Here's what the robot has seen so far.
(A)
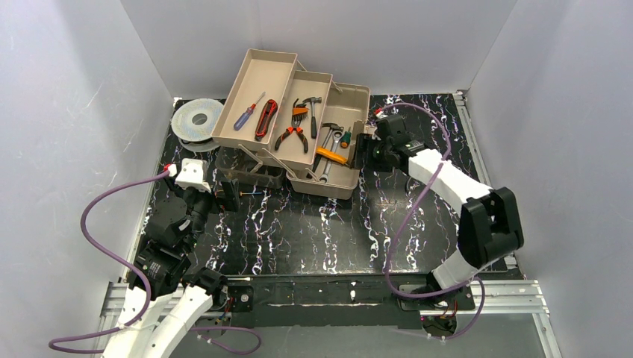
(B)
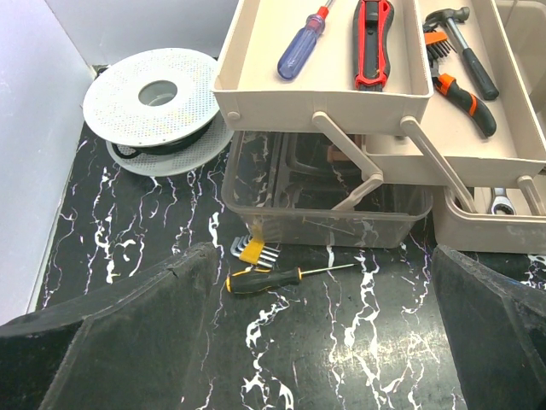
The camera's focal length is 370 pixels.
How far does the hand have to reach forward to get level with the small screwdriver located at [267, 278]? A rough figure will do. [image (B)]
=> 13 centimetres
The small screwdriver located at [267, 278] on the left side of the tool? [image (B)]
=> Yes
